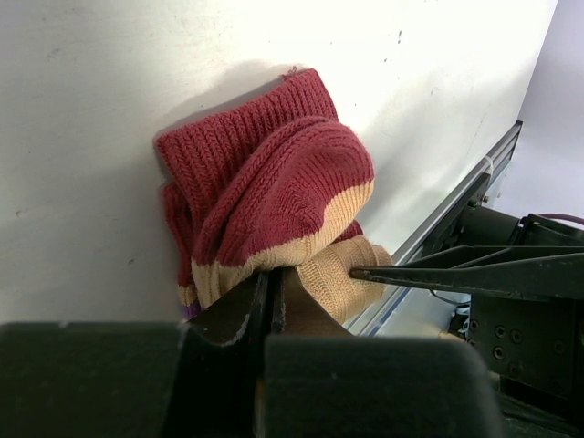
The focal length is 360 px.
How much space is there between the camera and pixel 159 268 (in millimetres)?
122

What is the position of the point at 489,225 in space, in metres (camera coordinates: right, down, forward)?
(0.231, 0.005, 0.411)

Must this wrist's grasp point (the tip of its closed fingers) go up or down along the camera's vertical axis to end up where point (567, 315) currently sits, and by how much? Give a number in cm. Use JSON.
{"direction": "down", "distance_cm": 2.1}

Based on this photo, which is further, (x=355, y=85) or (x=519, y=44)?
(x=519, y=44)

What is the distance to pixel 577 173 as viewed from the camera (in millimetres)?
588

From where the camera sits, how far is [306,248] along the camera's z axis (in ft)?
0.423

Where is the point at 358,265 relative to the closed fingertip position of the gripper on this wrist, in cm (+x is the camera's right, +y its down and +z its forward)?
(3.7, 0.3, 1.6)

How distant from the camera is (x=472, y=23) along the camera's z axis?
0.263 metres

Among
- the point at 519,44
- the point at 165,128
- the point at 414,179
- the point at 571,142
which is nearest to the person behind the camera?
the point at 165,128

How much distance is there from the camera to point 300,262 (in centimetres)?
13.0

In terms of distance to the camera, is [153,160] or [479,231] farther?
[479,231]

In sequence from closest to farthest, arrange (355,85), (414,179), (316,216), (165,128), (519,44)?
1. (165,128)
2. (316,216)
3. (355,85)
4. (414,179)
5. (519,44)

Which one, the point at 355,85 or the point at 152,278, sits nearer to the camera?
the point at 152,278

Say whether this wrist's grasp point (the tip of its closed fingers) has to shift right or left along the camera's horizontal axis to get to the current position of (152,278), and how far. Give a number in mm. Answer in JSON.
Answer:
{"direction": "left", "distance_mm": 41}

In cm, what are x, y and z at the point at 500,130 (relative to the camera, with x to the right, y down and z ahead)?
(29.7, -12.9, 50.0)

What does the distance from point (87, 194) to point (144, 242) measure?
0.025 meters

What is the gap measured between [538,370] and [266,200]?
14.2cm

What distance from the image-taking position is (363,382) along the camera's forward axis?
31 mm

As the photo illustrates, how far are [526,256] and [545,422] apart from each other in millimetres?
67

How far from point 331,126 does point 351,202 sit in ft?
0.113

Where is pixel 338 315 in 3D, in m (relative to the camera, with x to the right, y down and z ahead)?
(0.021, 0.042, 0.160)

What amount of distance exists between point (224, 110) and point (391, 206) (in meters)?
0.186

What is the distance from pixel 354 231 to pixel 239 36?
0.327ft

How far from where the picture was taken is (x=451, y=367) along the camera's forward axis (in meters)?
0.032

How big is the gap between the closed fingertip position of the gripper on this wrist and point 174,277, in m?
0.041

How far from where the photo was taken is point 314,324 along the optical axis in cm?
8.0

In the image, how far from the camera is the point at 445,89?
0.271 metres
